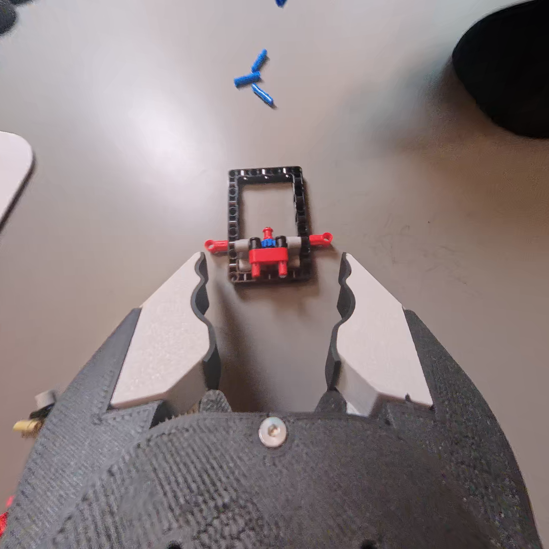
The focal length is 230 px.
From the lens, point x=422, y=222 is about 171 mm away.
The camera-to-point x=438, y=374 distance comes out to 66 mm.
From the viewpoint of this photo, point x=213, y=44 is 216 mm away.
